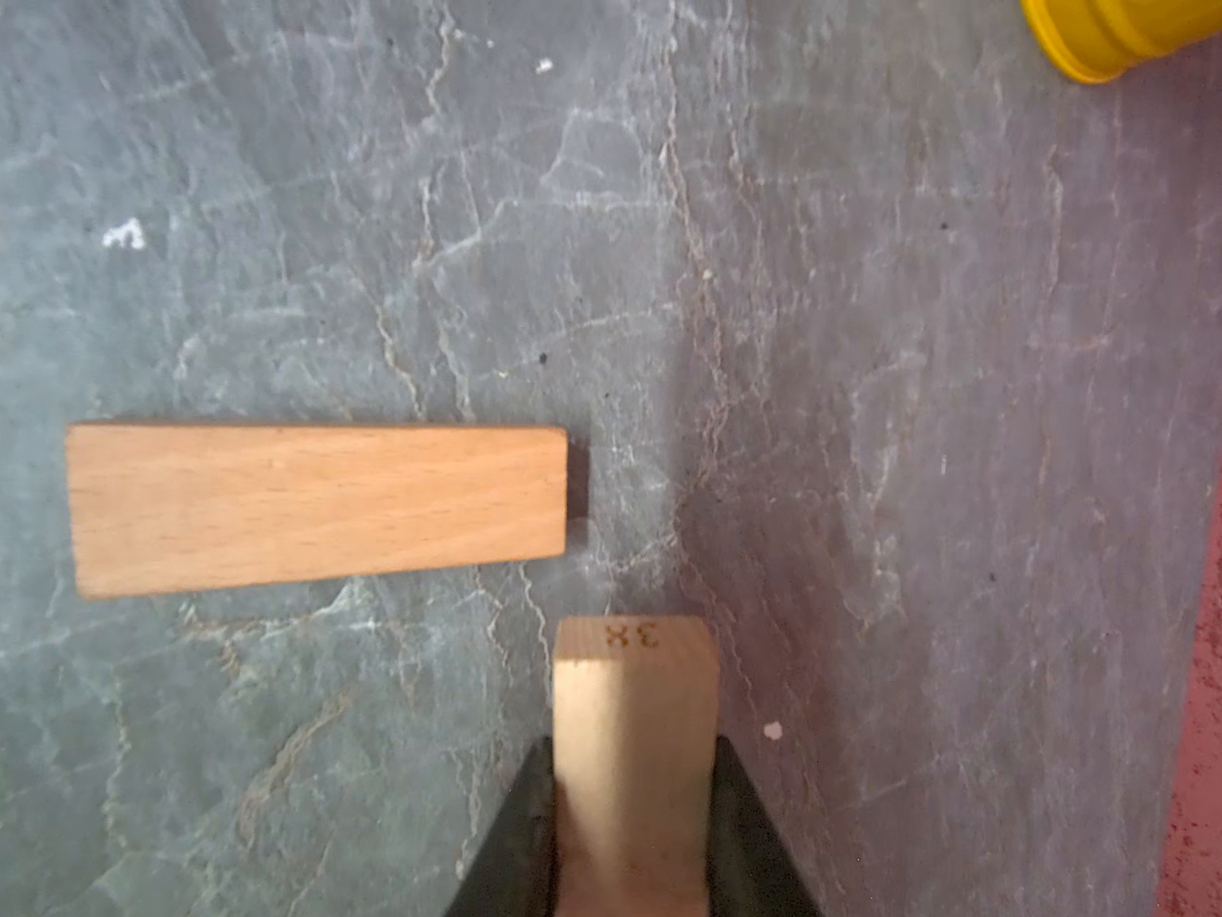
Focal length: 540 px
(1) Let's figure out how wide the plain light-tan wooden plank at x=198, y=505 is. I need it in mm. No need to be exact.
Solution: 25
(2) Estimate how far from the lens the plain light-tan wooden plank at x=198, y=505 is. I need it in mm. No need to be exact.
Solution: 85
